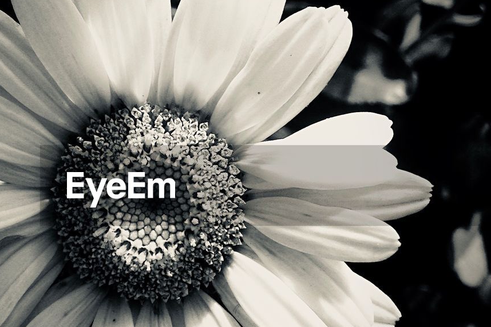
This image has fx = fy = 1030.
| the flower center disc at column 152, row 224 grip opening | 0.8 inches |
